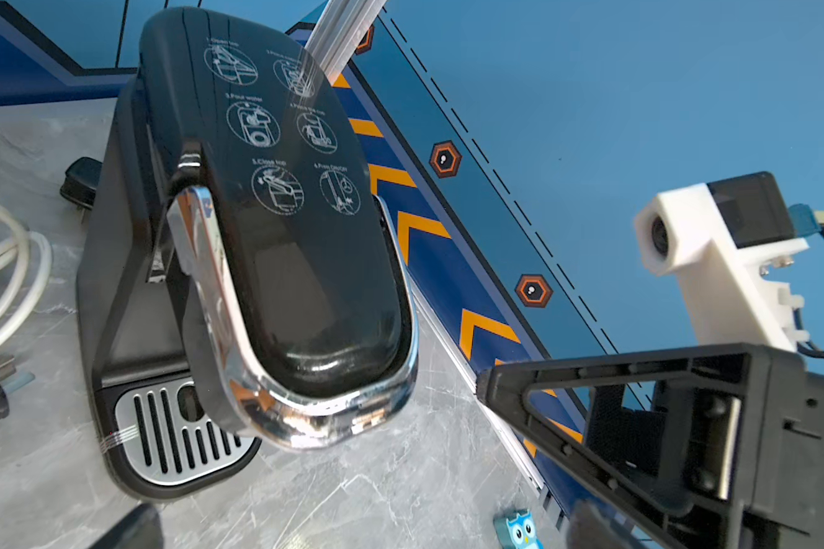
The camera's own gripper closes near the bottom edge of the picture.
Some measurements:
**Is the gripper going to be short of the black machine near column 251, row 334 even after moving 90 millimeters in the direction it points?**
No.

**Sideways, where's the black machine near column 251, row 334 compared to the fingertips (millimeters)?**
41 left

